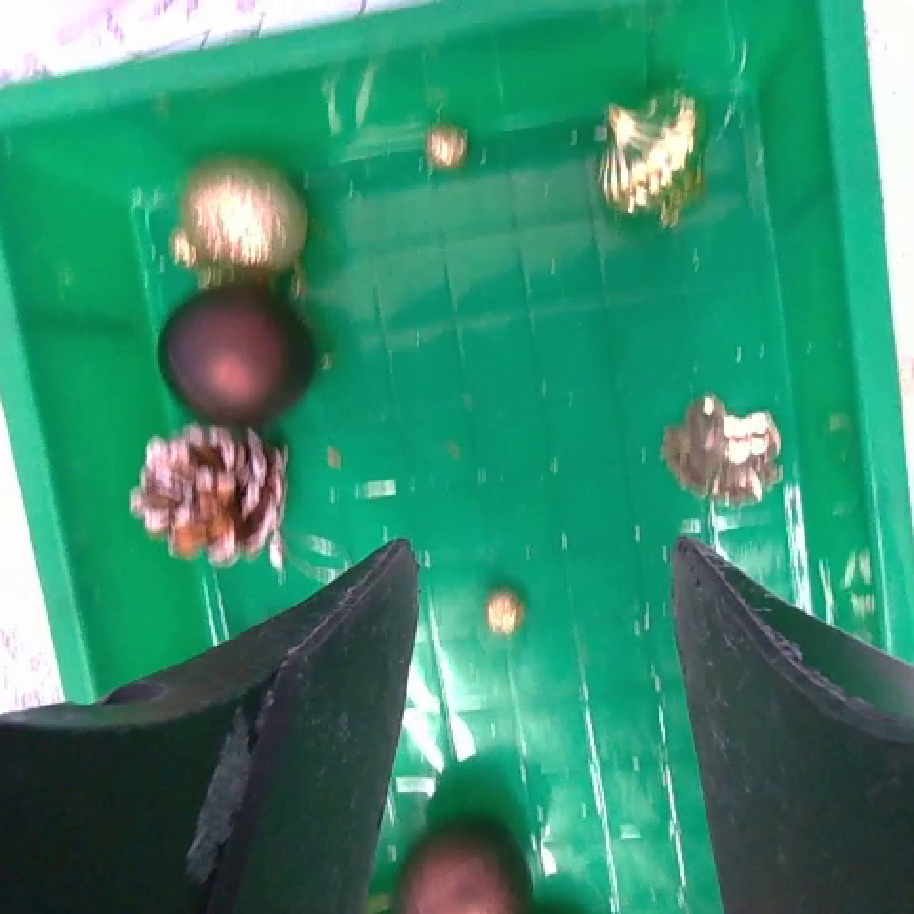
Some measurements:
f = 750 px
Comparing the shiny gold ornament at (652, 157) with the dark red ball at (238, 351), which is smaller in real life?
the shiny gold ornament
When the dark red ball is moved to the shiny gold ornament, does it go right or left in the photo?
right
